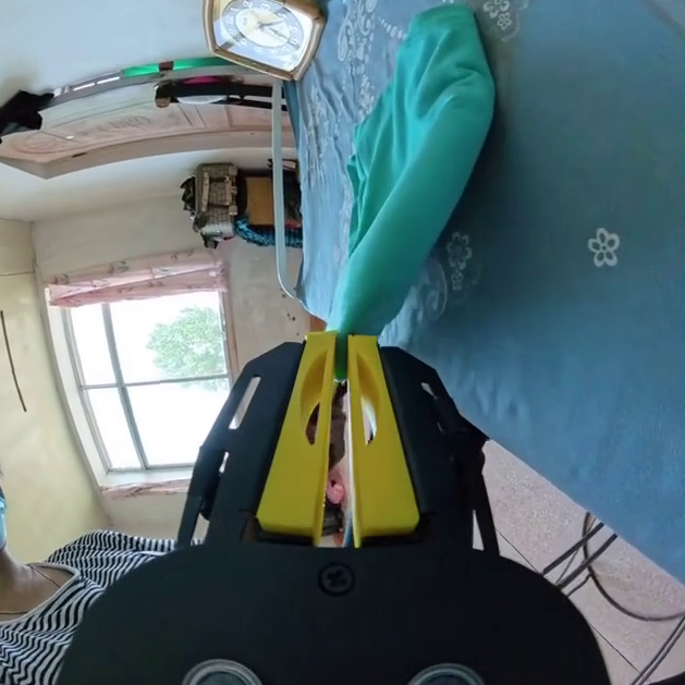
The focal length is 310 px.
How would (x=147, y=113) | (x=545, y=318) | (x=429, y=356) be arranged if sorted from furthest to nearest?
(x=147, y=113) → (x=429, y=356) → (x=545, y=318)

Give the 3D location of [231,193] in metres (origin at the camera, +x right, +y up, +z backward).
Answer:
(-1.065, 1.437, -2.628)

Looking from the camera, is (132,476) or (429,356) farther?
(132,476)

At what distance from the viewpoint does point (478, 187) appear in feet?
0.988

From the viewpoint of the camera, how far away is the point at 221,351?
167.17 inches

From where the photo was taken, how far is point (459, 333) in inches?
14.39

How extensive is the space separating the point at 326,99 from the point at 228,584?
1144 millimetres

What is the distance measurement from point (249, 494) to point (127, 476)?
19.858 feet

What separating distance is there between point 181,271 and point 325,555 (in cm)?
413.0

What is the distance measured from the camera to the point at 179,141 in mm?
2083

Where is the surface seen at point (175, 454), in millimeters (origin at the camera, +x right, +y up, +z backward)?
(-2841, -1905, -4545)

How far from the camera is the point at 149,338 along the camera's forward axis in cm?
390.1

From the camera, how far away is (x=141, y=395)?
4.126 meters

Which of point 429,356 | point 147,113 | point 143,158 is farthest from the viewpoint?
point 143,158

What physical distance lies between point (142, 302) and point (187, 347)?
36.71 inches

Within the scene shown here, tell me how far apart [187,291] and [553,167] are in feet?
13.165

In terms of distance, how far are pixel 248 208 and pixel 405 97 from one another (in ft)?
9.483

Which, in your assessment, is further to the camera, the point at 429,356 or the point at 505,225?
the point at 429,356

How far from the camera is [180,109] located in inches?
58.51

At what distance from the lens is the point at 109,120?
1324 millimetres

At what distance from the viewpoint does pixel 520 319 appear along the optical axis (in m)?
0.267

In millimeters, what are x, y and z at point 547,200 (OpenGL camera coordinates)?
(181, 124, -217)

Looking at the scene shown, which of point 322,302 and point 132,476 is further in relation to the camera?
point 132,476
